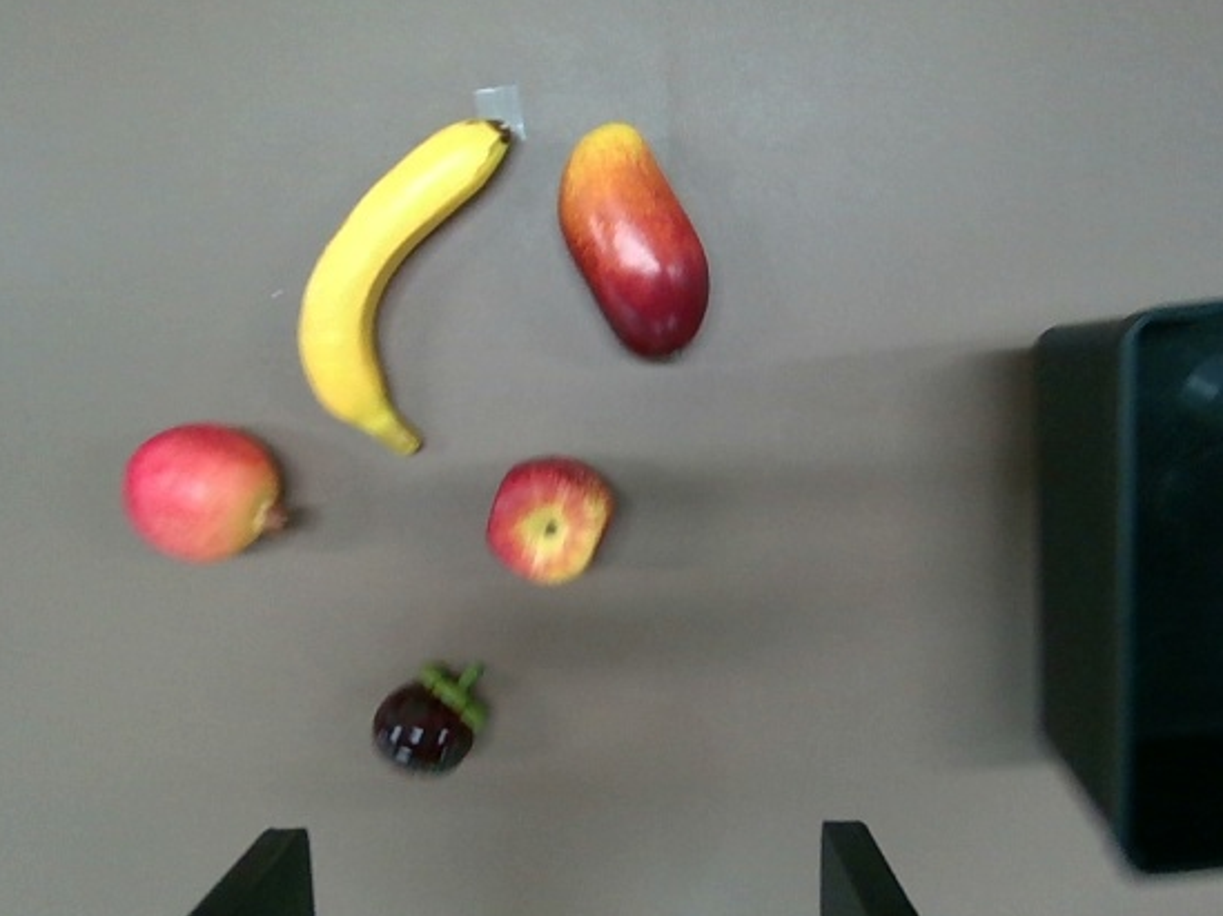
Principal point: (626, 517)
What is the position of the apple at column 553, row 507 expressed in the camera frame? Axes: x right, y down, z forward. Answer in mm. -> -39, -6, 466
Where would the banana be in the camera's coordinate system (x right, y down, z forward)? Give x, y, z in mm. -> -93, -182, 449
